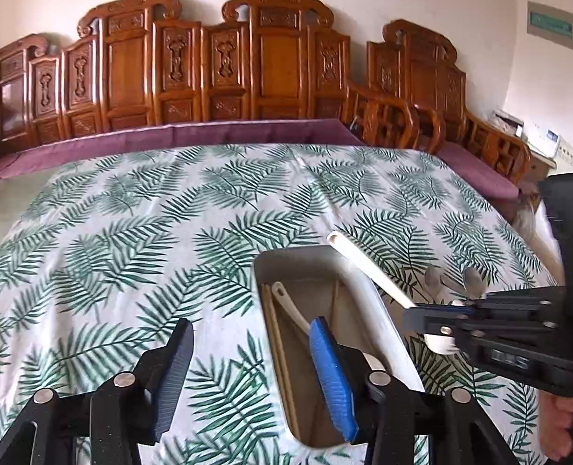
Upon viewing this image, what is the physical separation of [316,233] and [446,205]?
1.145 ft

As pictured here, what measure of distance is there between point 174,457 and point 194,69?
1.341 metres

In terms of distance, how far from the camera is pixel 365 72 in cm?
128.8

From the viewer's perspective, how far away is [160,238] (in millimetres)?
385

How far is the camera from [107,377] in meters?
0.214

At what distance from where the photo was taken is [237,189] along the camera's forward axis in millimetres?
512

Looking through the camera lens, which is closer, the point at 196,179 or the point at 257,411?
the point at 257,411

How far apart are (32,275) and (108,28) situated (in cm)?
126.2

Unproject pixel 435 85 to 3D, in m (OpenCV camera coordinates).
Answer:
(0.870, -0.841, 1.322)

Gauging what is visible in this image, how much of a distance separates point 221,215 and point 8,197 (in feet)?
1.862

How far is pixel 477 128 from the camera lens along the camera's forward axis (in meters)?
1.317

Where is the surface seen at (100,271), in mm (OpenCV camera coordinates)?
(-247, 49, 321)

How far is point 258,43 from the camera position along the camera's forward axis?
1101mm

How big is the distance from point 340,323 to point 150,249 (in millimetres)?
266

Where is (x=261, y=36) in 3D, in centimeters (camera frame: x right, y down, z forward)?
(-8.5, -90.3, 108.8)

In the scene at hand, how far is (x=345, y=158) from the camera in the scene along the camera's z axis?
0.684m

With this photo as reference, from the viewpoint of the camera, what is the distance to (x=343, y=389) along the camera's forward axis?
0.081 metres

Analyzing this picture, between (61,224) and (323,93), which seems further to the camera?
(323,93)

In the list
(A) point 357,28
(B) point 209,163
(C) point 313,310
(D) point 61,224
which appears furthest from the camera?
(A) point 357,28

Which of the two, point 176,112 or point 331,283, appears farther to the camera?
point 176,112

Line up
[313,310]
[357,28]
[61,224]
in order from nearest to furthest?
[313,310] → [61,224] → [357,28]

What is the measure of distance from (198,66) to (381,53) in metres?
0.910

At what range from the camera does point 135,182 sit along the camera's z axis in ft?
1.669
